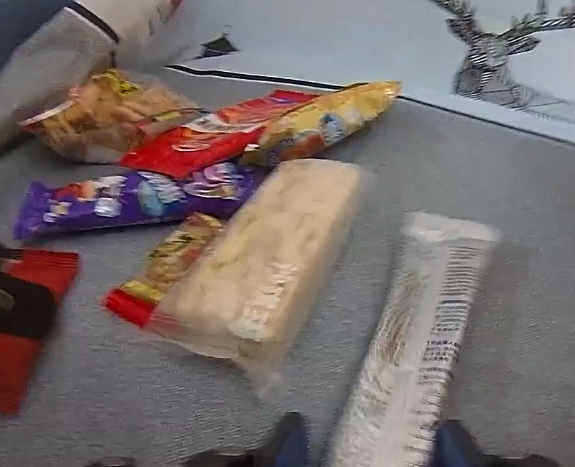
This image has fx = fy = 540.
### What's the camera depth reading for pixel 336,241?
Pixel 336,241 is at a depth of 226 mm.

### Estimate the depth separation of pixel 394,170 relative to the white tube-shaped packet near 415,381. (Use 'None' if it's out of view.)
Pixel 394,170 sits deeper in the scene than the white tube-shaped packet near 415,381, by 126 mm.

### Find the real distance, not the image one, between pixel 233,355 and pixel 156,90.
The distance separating pixel 233,355 and pixel 156,90 is roughly 194 mm.

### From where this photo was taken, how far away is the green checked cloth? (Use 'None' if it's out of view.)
None

